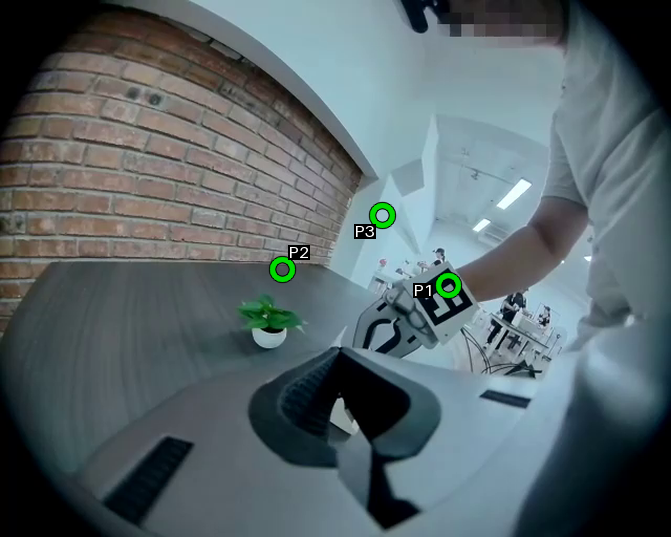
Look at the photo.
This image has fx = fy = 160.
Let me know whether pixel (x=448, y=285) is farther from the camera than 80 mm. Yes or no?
Yes.
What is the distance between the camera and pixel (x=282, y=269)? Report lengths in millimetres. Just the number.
679
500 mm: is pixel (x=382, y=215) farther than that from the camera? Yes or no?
Yes.
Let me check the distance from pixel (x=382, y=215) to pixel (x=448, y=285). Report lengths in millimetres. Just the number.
954
